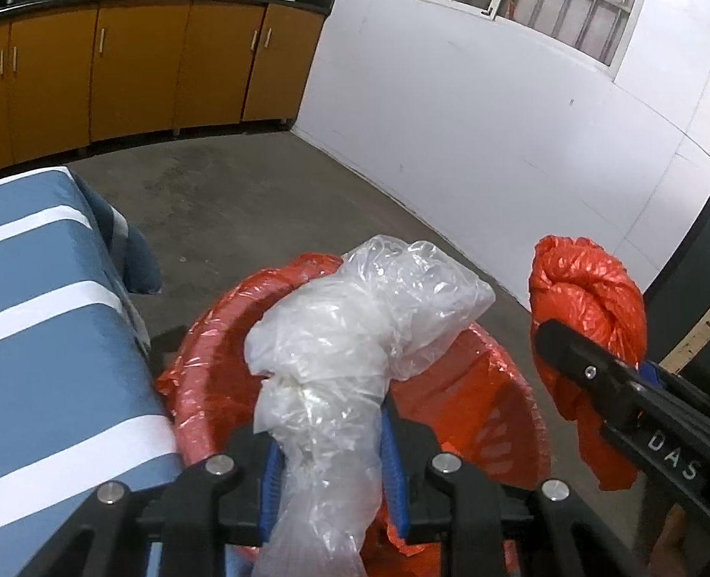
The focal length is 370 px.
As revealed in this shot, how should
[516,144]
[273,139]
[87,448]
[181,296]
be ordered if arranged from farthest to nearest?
1. [273,139]
2. [516,144]
3. [181,296]
4. [87,448]

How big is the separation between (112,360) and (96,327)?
0.031 metres

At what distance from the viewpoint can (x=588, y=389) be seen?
132 millimetres

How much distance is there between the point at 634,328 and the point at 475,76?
141.5 cm

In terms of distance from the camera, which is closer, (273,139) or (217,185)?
(217,185)

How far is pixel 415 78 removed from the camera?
4.567ft

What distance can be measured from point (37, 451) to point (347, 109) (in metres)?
1.862

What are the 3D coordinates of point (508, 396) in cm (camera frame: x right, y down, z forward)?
(14.7, 10.0, 31.5)

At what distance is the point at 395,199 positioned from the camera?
1.687 metres

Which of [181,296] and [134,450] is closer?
[134,450]

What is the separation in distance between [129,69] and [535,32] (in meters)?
1.622

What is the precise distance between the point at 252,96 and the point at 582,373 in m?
1.936

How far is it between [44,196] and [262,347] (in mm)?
358

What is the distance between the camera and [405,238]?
1457 millimetres

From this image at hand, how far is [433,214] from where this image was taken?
156.7 cm

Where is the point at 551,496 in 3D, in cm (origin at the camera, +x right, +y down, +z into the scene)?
(4.4, 4.4, 6.2)

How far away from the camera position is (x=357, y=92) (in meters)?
1.616

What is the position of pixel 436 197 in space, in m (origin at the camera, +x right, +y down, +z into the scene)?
(0.356, -0.393, 1.528)

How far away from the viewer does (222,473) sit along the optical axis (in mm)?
71

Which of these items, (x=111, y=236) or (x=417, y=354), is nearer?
(x=417, y=354)

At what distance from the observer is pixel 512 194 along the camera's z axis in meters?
1.287

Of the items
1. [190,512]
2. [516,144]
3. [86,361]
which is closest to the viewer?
[190,512]

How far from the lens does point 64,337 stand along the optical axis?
183 mm
